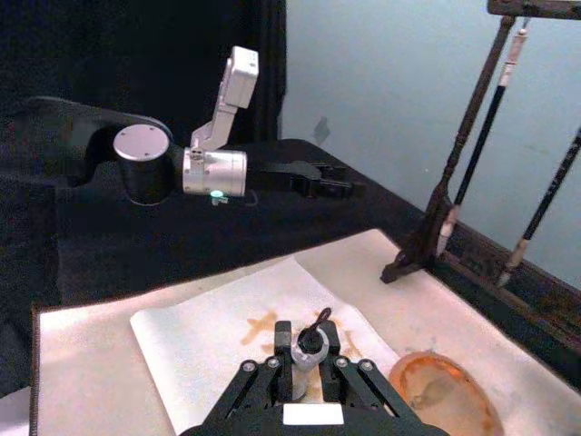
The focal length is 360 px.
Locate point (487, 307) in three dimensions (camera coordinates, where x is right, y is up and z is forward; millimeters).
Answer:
(262, -118, 467)

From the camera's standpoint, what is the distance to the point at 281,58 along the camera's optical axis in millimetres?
981

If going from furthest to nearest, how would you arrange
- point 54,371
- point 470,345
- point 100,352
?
point 470,345 → point 100,352 → point 54,371

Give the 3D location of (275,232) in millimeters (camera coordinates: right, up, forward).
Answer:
(-21, -22, 580)

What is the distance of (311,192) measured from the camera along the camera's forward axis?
0.433 meters

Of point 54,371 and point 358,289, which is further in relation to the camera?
point 358,289

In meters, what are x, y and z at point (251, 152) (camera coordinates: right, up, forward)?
(-0.090, 0.163, 0.879)

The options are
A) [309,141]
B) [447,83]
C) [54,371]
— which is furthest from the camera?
[309,141]

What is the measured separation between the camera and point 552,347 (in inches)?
16.46

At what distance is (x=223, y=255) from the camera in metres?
0.520

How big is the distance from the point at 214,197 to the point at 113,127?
142 millimetres

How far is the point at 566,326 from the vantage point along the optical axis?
0.359 metres

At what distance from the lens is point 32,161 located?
0.377 m

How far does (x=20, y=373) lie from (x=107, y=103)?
705 millimetres

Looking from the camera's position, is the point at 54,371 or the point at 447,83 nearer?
the point at 54,371

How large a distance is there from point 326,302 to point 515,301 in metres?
0.213

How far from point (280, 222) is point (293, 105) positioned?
51.5cm

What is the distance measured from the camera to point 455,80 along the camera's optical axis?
578 mm

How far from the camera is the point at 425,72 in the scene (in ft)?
2.049

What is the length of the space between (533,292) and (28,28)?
0.931m

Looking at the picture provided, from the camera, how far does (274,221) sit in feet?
1.998

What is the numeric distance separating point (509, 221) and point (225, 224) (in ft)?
1.469

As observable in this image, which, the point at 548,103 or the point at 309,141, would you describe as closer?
the point at 548,103
